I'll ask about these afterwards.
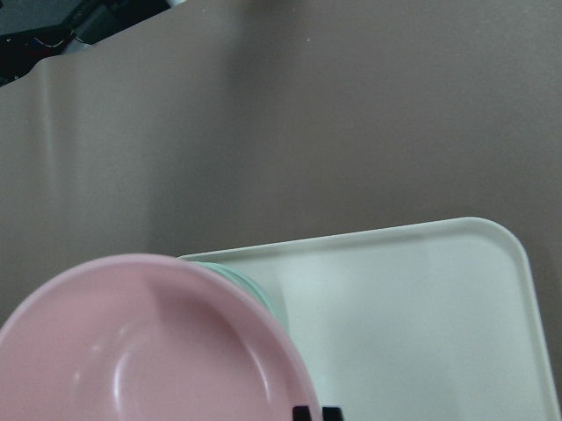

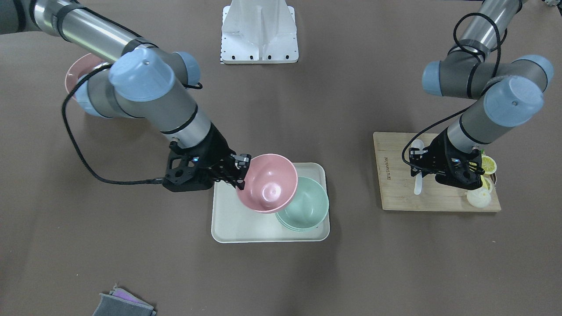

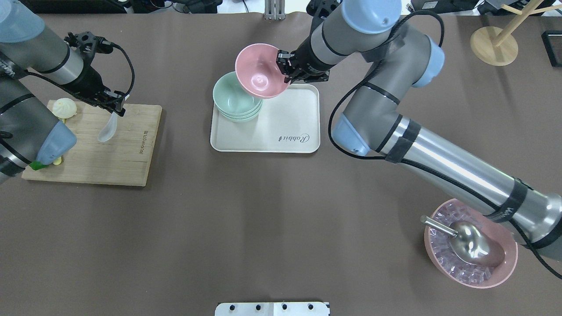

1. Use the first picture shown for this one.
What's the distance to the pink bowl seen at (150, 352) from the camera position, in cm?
22.5 cm.
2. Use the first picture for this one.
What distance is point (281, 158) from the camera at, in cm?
36.6 cm.
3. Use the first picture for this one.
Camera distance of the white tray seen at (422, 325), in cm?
29.5 cm.
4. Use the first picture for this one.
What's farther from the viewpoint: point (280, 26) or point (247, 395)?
Point (280, 26).
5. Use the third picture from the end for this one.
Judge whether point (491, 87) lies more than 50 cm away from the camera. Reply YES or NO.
NO.
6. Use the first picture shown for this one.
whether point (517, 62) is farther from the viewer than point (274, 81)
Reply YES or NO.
NO.
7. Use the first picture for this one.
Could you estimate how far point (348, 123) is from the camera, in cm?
34.4 cm.
